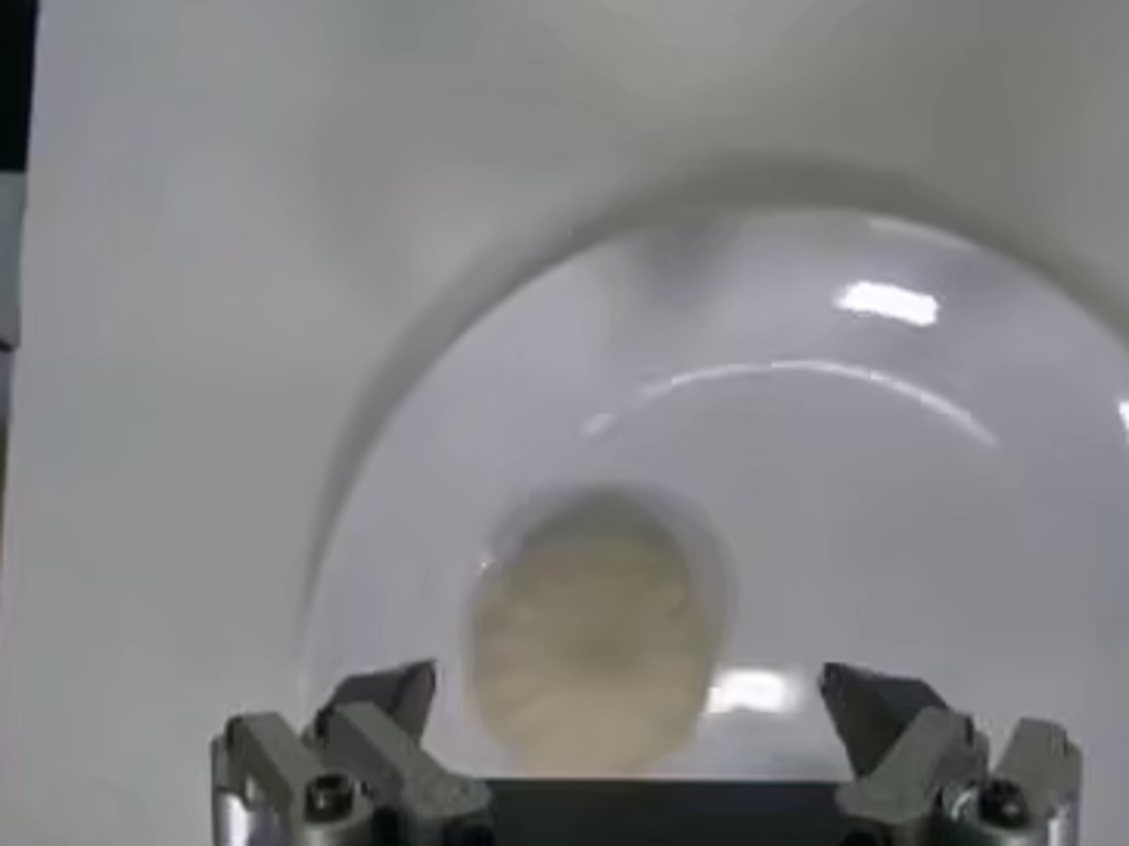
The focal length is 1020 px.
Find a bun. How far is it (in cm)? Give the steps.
Pixel: (592, 632)
Opposite edges: (468, 631), (723, 631)
Apparent span = 723 - 468 = 255 px
True span ~ 8.6 cm
Distance = focal length * true span / apparent span = 1020 * 8.6 / 255 = 34.4 cm
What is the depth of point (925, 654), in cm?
34.7
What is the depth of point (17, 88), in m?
0.878
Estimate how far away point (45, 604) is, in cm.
34.8
